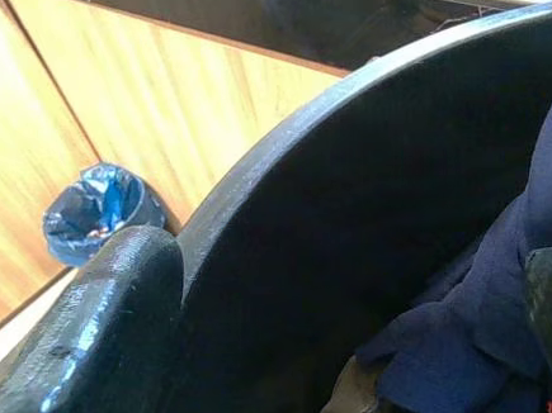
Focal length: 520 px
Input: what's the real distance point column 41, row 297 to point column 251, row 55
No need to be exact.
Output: Around 74cm, point to point.
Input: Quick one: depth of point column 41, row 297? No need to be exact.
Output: 108cm.
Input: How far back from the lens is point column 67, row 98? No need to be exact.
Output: Estimated at 101cm.
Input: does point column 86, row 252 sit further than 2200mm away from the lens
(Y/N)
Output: N.
